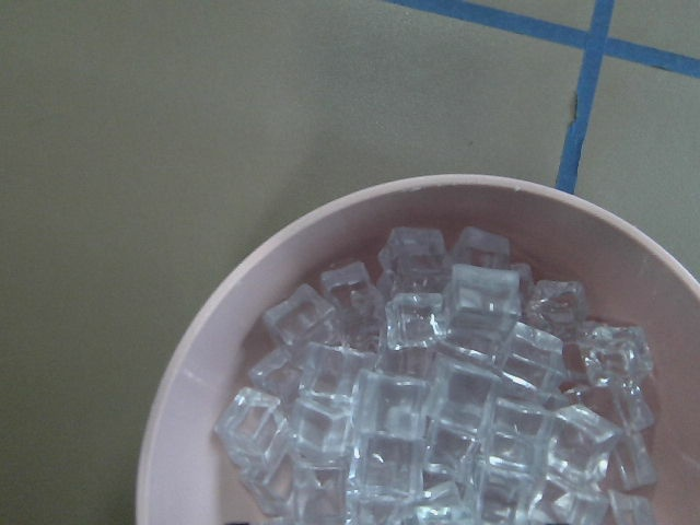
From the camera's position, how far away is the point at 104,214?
0.839ft

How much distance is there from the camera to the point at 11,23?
0.26m

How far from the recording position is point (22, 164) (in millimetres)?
256

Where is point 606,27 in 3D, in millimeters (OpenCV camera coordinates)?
(136, -124, 268)

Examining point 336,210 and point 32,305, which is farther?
point 32,305

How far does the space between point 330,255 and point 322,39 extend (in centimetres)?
13.0

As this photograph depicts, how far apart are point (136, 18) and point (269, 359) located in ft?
0.63

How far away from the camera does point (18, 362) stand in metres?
0.25

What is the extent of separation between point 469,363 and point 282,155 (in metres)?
0.14

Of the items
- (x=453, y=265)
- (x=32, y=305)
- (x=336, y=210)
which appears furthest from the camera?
(x=32, y=305)

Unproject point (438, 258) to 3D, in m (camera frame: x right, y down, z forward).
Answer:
(0.034, -0.001, 0.201)

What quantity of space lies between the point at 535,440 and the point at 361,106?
0.18 metres

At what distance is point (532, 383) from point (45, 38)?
0.29 m

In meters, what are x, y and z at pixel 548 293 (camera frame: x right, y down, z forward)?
(0.082, 0.014, 0.210)

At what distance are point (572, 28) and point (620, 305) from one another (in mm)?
159

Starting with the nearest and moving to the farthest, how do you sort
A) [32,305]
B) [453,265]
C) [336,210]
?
1. [336,210]
2. [453,265]
3. [32,305]

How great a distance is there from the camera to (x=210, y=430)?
0.20 meters

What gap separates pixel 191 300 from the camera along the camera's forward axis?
25.5 centimetres

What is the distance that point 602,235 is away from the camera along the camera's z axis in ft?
0.56

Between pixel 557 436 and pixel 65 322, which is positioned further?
pixel 65 322

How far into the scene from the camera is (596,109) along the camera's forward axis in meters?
0.27

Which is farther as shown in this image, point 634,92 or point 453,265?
point 634,92

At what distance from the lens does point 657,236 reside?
26.4cm
